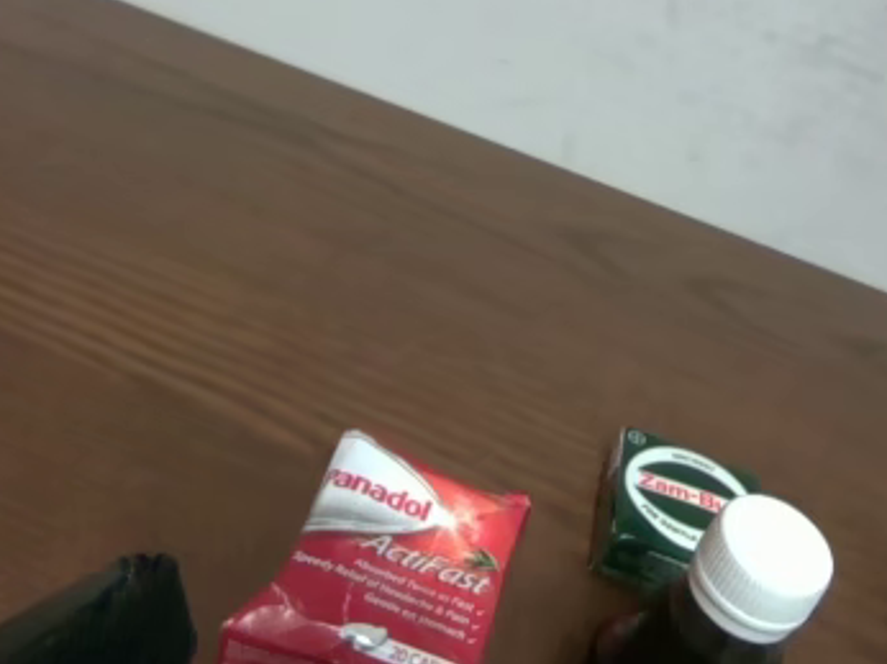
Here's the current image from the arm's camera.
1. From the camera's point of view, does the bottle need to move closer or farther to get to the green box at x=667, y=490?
Farther.
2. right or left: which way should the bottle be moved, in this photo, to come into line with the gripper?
Left.
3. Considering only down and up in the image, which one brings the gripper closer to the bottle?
Down.
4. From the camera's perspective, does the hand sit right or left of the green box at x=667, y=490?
Left.
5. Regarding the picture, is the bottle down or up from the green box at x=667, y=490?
Down.
